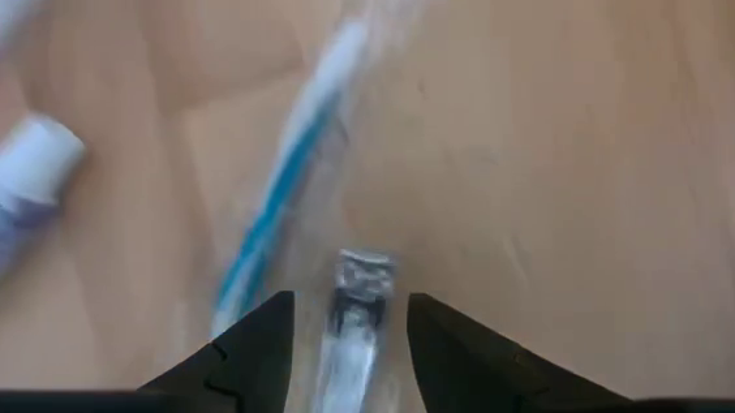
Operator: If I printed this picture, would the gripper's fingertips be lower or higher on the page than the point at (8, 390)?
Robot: Higher
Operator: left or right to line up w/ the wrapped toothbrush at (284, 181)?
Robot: Left
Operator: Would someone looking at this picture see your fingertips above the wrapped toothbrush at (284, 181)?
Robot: No
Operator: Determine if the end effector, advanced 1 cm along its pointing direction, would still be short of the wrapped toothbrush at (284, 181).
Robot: Yes
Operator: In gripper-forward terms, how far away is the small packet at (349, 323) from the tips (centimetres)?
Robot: About 1.1 cm
